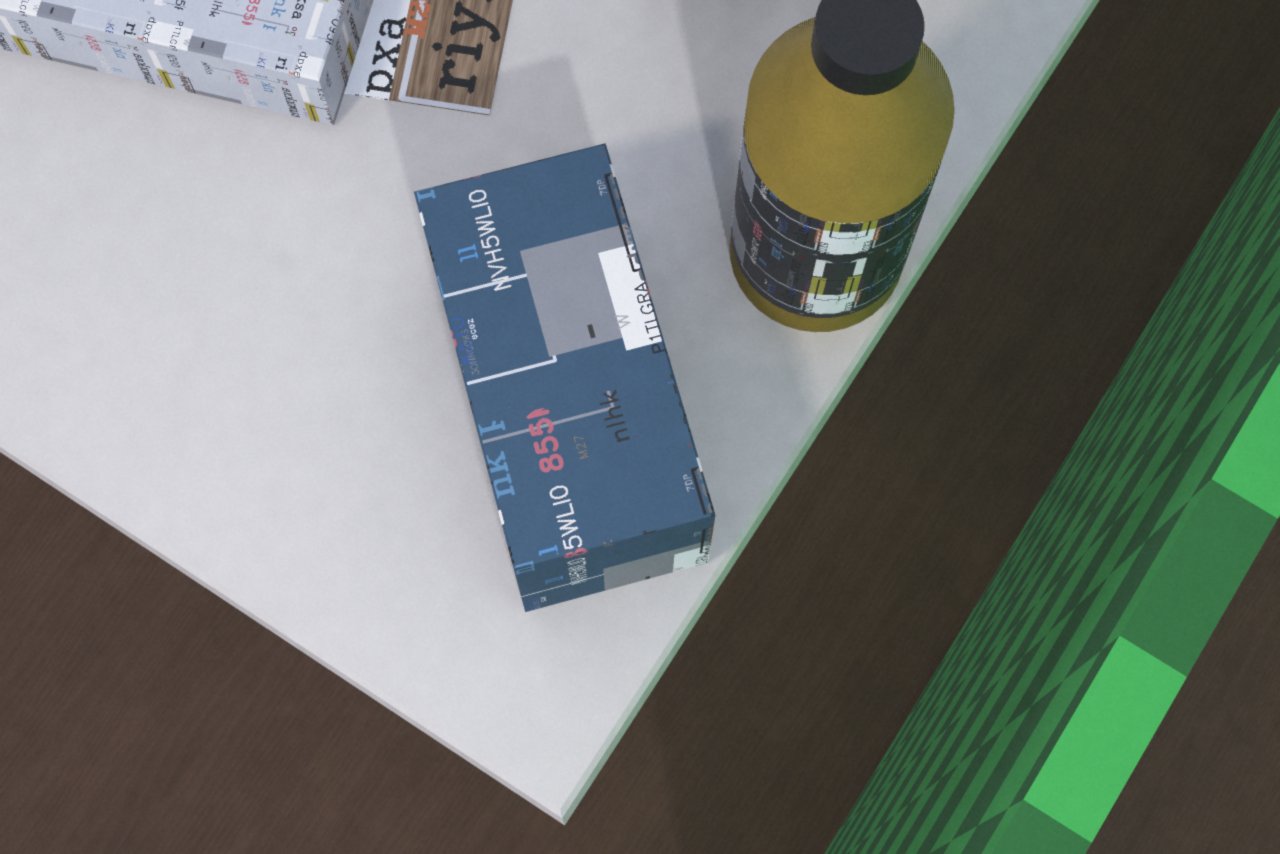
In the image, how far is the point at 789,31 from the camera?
1.989 ft

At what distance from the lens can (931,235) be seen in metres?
0.718

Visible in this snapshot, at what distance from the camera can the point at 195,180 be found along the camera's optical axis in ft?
2.372

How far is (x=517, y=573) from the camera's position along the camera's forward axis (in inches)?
24.44

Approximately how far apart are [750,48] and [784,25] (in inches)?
0.61

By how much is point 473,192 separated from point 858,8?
15.1 cm

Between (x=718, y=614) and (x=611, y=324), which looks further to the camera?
(x=718, y=614)

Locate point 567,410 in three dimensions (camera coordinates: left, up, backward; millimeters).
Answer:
(22, 5, -627)

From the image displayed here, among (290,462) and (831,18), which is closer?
(831,18)

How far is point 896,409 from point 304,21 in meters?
0.998

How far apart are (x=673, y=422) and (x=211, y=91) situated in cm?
22.5

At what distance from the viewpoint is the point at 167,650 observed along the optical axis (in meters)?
1.577

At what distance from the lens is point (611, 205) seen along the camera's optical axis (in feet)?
2.122

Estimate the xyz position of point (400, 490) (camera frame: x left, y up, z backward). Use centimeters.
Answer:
(8.2, -2.2, -69.1)

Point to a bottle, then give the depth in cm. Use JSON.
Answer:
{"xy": [837, 162], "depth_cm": 58.5}

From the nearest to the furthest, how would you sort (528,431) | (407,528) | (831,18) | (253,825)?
(831,18) < (528,431) < (407,528) < (253,825)

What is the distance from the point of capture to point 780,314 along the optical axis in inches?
27.56

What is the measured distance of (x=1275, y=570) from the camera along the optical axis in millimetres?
1597
